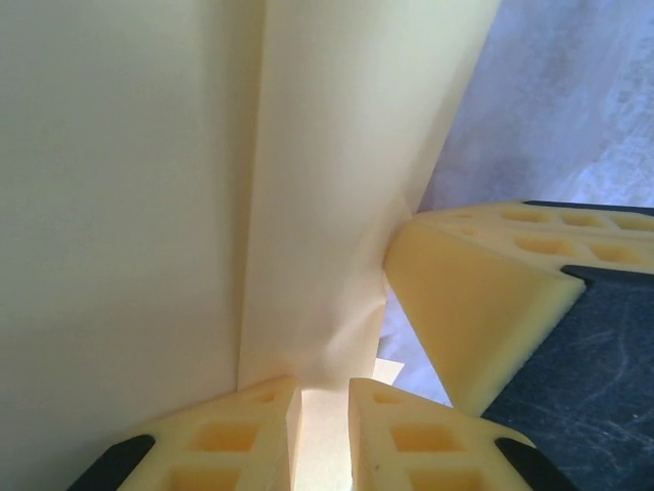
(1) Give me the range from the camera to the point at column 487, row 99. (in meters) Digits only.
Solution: 0.104
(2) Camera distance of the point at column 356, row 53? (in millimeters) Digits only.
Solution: 72
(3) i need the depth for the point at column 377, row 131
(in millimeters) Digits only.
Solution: 83
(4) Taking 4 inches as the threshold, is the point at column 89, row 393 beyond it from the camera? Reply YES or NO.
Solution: NO.
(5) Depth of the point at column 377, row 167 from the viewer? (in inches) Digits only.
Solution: 3.4
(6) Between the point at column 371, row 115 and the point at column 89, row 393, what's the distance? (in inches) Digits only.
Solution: 2.7
